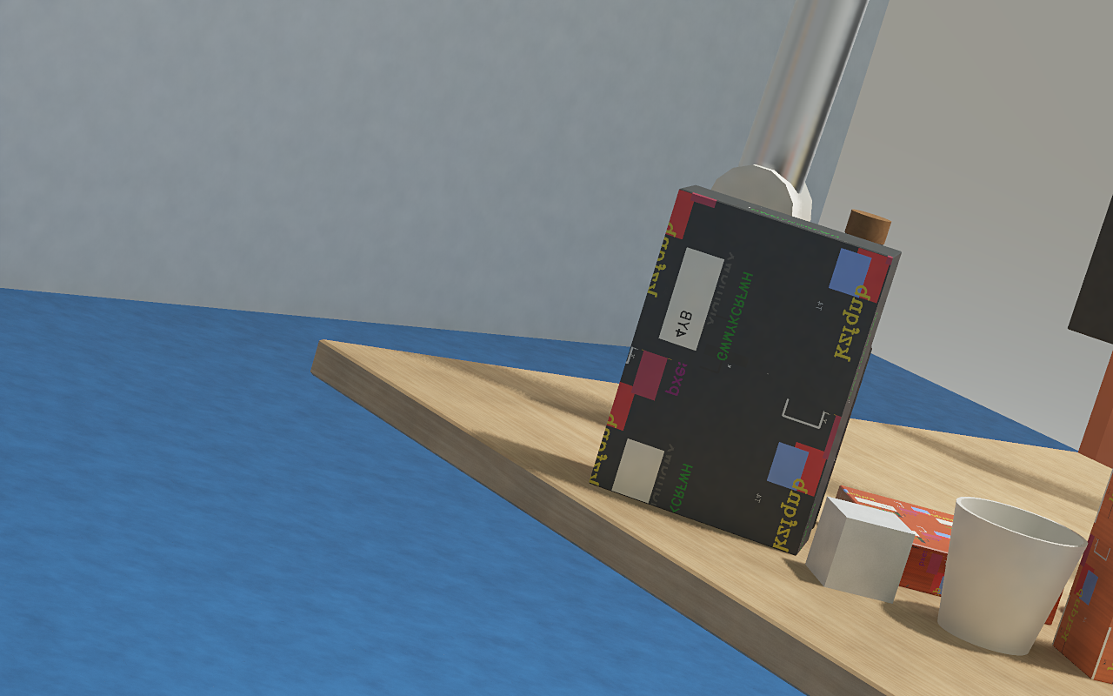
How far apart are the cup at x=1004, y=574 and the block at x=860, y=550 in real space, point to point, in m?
approx. 0.10 m
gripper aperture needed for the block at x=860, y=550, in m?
approx. 0.07 m
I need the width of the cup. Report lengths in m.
approx. 0.08 m
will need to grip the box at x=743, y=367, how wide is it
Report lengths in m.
approx. 0.16 m
